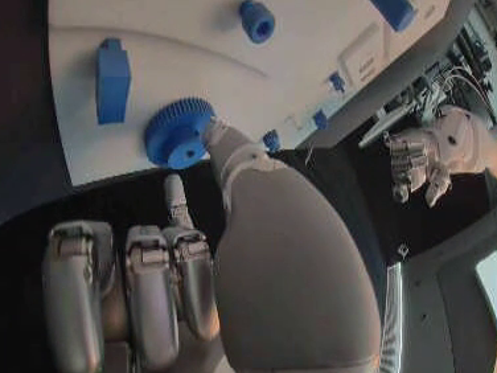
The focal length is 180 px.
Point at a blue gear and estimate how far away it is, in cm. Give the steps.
Position in the image: (177, 134)
Edges: (179, 101), (179, 168)
Size in pixels = 168 - 101 = 67 px
Real size ≈ 4.5 cm
Depth = focal length · real size / size in pixels = 180 · 4.5 / 67 = 12.1 cm
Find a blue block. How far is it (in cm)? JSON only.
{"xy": [113, 81], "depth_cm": 5.1}
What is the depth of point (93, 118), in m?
0.082
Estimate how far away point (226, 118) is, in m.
0.159
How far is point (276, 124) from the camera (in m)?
0.224
